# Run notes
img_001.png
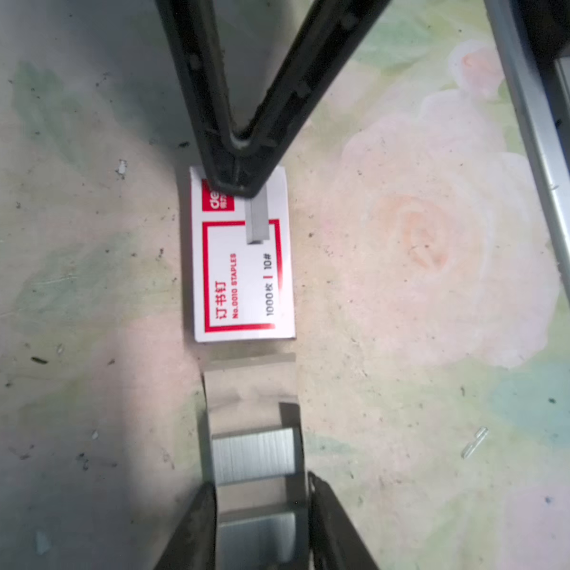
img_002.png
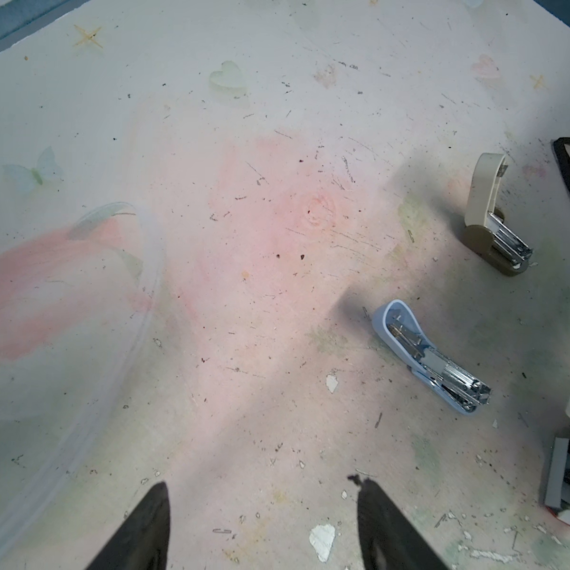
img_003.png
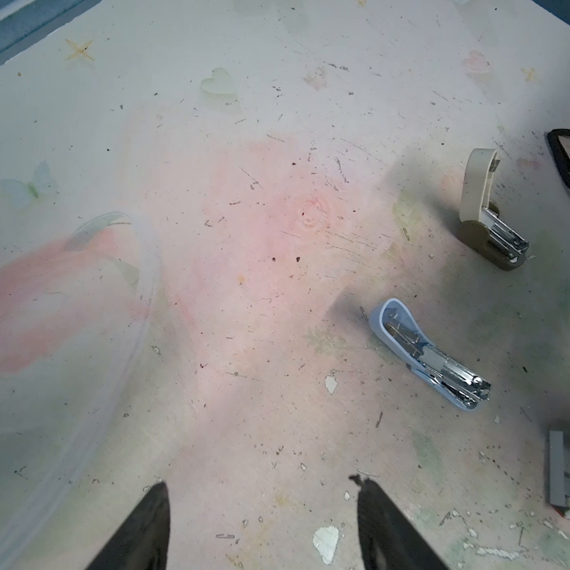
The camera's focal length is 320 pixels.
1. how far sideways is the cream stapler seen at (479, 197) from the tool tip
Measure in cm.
Right: 17.8 centimeters
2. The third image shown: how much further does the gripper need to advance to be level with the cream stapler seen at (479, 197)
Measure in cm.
20.3 centimeters
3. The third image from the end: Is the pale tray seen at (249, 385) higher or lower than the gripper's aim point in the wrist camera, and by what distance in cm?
Up: 2.8 centimeters
